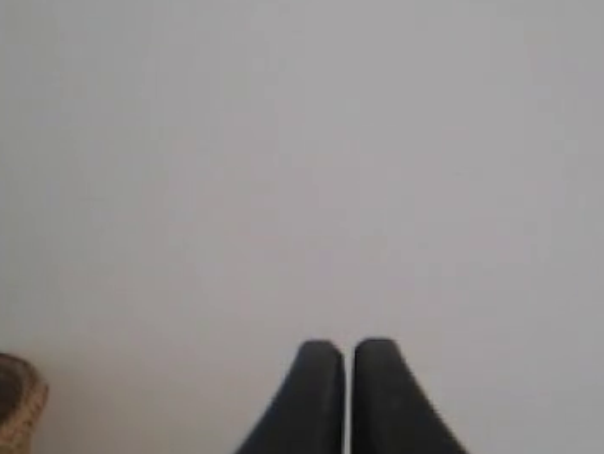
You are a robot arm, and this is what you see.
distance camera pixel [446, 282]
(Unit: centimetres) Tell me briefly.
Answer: About 59.8cm.
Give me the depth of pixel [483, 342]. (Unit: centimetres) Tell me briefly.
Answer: About 61.3cm from the camera.
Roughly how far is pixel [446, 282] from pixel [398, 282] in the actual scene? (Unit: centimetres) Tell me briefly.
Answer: Straight line: 3.4cm.
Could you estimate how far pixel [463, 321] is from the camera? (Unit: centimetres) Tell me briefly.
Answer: About 60.8cm from the camera.
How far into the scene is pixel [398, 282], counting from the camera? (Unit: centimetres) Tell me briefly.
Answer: Roughly 59.8cm.
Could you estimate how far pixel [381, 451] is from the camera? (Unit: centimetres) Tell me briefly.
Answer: Around 8.8cm.
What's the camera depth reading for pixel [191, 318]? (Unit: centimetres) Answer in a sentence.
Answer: The depth is 60.5cm.
